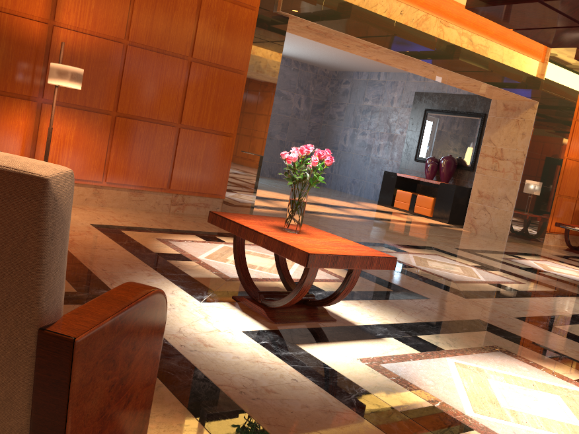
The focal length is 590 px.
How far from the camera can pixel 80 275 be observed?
12.7 ft

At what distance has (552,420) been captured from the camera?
299 cm

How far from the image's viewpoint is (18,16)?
5728 millimetres

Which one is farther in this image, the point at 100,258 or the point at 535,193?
the point at 535,193

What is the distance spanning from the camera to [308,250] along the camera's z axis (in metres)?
3.37

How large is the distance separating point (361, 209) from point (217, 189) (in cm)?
569

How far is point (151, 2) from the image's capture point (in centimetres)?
646

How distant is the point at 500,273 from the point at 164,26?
5.06 metres

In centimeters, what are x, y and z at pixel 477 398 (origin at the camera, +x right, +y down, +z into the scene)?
(97, 94, 308)

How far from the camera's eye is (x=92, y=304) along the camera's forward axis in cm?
159

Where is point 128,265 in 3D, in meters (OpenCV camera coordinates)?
(-1.20, 0.36, 4.36)

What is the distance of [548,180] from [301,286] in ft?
32.6

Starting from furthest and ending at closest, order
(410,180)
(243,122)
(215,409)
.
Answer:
(410,180), (243,122), (215,409)

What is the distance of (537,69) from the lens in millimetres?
11065

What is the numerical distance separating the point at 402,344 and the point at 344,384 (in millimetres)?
934

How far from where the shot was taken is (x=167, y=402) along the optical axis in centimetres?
238

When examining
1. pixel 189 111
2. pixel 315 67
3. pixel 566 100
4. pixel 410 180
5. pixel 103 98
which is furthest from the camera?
pixel 315 67

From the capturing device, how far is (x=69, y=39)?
238 inches

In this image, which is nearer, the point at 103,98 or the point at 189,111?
the point at 103,98

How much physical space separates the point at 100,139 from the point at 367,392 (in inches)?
184

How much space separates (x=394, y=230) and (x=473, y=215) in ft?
10.2

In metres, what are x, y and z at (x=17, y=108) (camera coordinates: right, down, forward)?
(-2.78, -1.11, 5.89)

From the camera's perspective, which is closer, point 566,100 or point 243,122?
point 243,122
